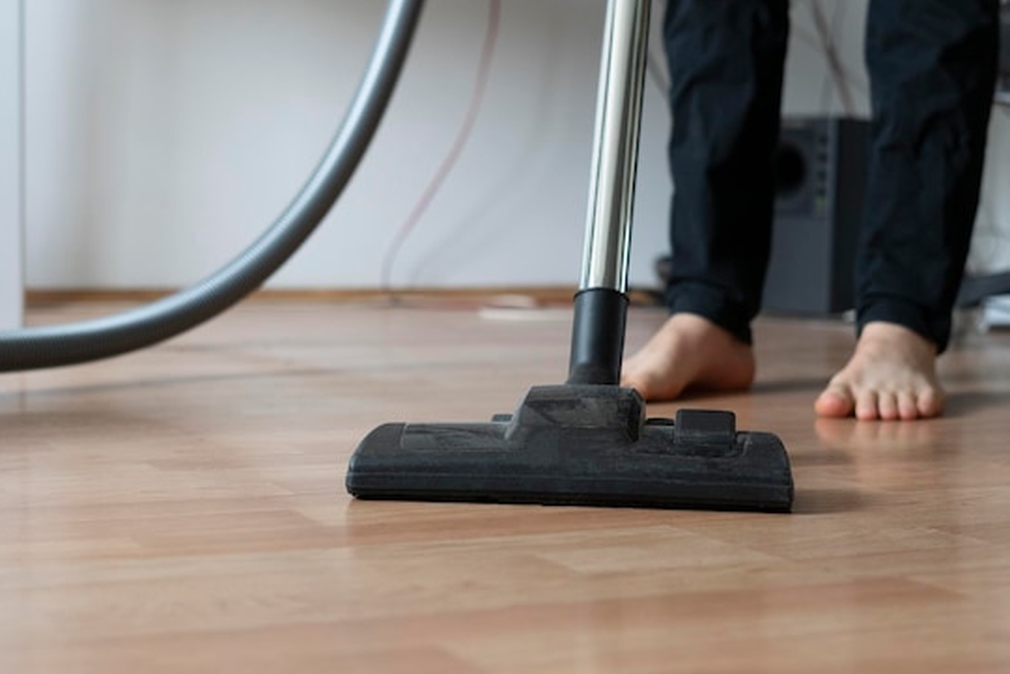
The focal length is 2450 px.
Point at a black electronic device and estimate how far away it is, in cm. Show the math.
Position in the image: (816, 215)
Opposite edges: (805, 314), (827, 118)
Size in pixels = √((827 − 805)² + (314 − 118)²) = 197 px
Actual size ≈ 24.0 cm
Distance = focal length × actual size ÷ size in pixels = 2450 × 24.0 ÷ 197 = 298.5 cm
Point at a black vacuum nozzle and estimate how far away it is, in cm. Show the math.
Position in the image: (577, 456)
Opposite edges: (353, 456), (786, 460)
Size in pixels = √((786 − 353)² + (460 − 456)²) = 433 px
Actual size ≈ 25.7 cm
Distance = focal length × actual size ÷ size in pixels = 2450 × 25.7 ÷ 433 = 145.4 cm
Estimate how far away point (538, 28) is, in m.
3.186
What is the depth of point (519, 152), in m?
3.205
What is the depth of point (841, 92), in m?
3.464
